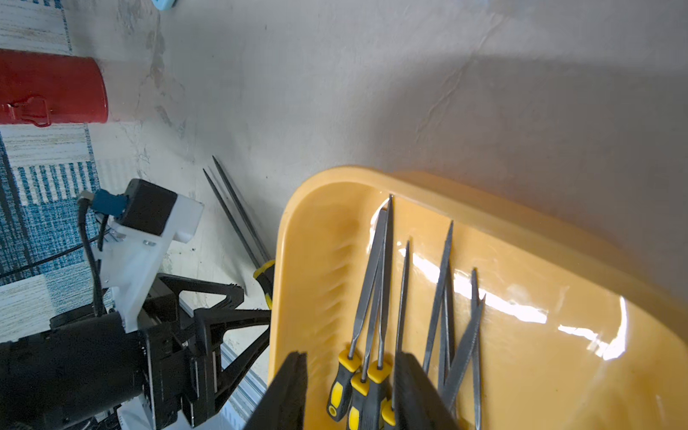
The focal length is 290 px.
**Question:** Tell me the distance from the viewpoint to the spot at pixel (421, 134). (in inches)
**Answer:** It's roughly 6.2 inches from the lens.

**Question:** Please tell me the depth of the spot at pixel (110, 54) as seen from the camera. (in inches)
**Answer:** Roughly 15.6 inches.

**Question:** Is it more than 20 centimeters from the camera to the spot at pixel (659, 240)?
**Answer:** No

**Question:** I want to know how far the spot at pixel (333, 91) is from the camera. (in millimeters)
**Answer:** It's roughly 186 millimeters from the lens.

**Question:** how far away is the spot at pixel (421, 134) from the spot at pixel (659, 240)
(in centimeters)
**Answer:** They're about 10.6 centimeters apart.

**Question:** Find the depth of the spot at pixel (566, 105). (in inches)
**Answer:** 4.6 inches.

